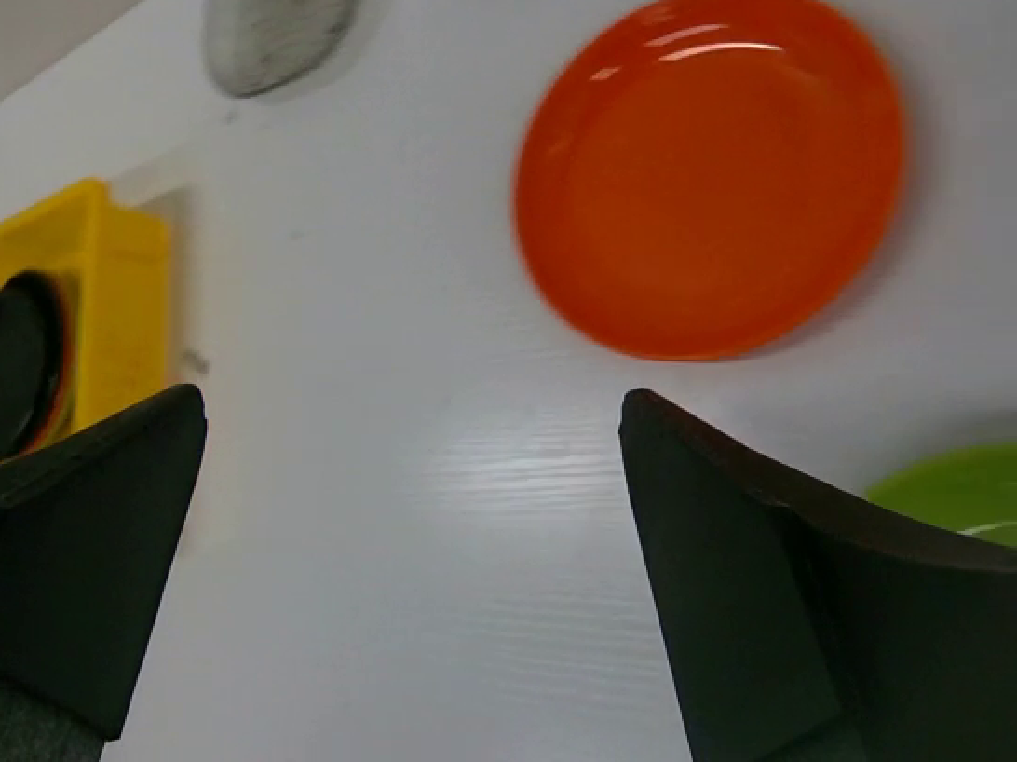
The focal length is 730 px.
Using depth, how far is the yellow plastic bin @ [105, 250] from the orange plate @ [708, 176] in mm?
approximately 370 mm
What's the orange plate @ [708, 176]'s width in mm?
approximately 149 mm
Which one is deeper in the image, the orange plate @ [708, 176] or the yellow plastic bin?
the yellow plastic bin
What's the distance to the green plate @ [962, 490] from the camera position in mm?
approximately 220 mm
